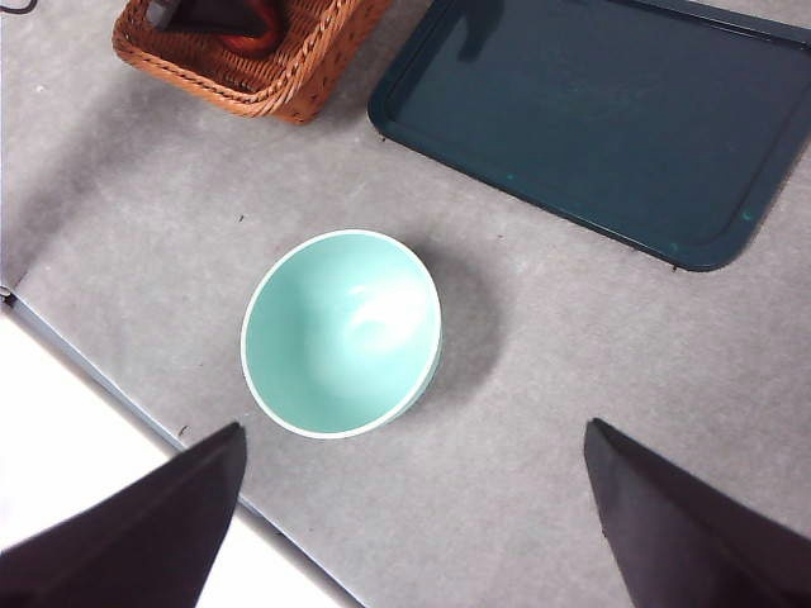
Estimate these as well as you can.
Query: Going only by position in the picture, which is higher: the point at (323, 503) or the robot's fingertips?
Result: the robot's fingertips
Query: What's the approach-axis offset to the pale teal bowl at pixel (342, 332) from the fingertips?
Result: 23.7 centimeters
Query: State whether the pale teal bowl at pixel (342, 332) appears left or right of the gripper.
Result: left
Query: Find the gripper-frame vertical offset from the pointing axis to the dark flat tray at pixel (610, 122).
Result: up by 4.7 centimeters
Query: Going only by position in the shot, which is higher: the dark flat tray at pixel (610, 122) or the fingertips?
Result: the dark flat tray at pixel (610, 122)
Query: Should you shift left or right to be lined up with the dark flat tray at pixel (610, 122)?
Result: right
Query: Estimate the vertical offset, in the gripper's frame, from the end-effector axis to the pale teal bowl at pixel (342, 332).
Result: down by 8.2 centimeters
